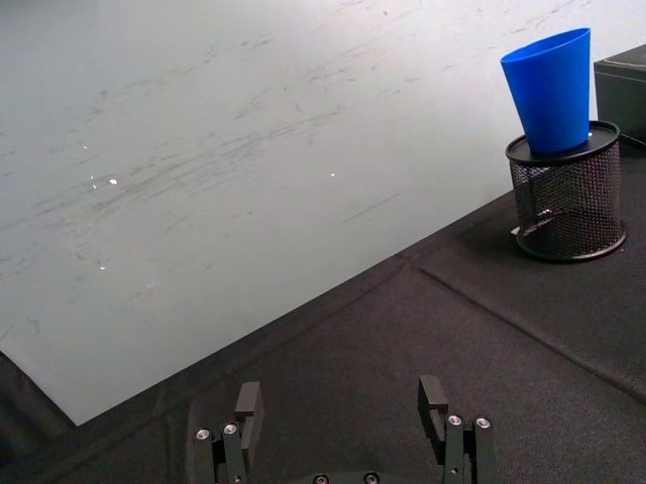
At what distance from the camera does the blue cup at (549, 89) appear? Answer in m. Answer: 0.30m
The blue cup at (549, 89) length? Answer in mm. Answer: 96mm
